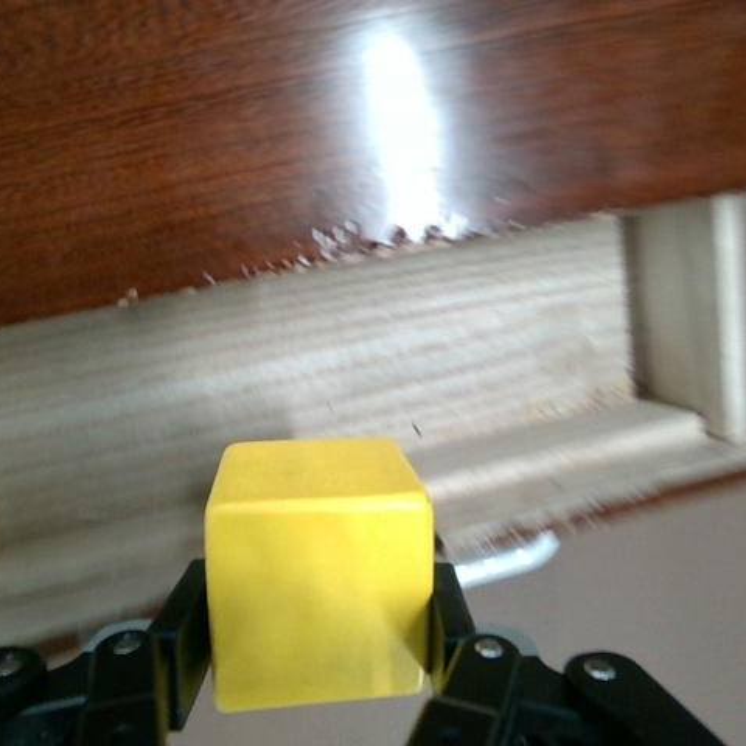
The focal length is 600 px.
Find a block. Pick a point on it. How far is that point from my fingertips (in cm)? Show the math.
Where the fingertips would meet: pixel (326, 594), depth ≈ 16.4 cm
Block: pixel (319, 524), depth ≈ 13.1 cm
Ahead = object depth - fingertip depth = 13.1 - 16.4 = -3.3 cm
Right of the fingertips ≈ 0.1 cm
Down from the fingertips ≈ -2.7 cm
Straight-line distance = √(ahead² + right² + down²) = √((-3.3)² + 0.1² + (-2.7)²) = 4.3 cm
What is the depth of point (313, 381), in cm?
26.3
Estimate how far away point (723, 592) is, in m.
0.470
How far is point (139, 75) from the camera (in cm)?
15.5
